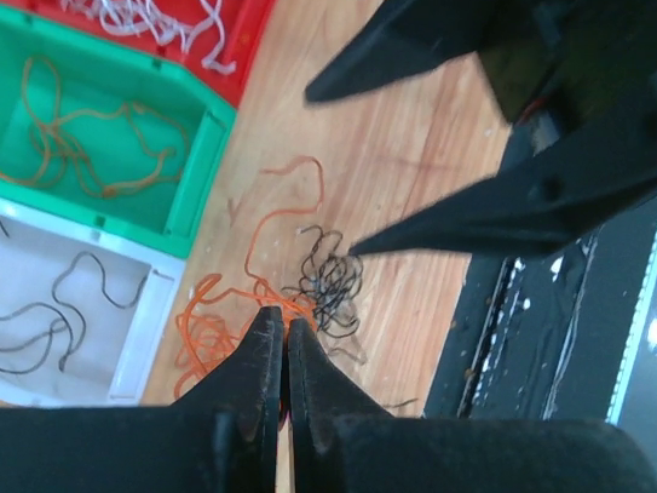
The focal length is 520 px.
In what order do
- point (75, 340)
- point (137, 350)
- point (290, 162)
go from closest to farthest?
point (137, 350) < point (75, 340) < point (290, 162)

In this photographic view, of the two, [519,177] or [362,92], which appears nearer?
[519,177]

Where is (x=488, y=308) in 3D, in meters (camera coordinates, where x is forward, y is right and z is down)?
(0.458, 0.135, 0.053)

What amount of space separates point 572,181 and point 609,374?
1.248ft

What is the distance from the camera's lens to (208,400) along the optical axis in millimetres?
81

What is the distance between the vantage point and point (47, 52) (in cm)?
35.8

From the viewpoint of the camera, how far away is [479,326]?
0.46 metres

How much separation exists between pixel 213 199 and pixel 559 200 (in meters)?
0.31

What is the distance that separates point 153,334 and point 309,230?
0.15 m

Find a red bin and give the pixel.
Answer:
[251,28]

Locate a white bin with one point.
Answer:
(127, 327)

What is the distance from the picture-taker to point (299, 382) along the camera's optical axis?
3.65 inches

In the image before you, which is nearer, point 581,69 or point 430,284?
point 581,69

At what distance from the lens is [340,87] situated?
0.710 feet

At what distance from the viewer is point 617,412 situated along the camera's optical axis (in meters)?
0.46

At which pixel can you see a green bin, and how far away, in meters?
[183, 234], 0.375 meters

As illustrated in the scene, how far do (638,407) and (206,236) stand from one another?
1.305 ft

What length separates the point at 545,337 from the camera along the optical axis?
46.0cm

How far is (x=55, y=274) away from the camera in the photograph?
1.267 feet

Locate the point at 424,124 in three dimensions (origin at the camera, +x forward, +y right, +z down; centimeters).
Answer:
(45.8, 8.1, -10.5)
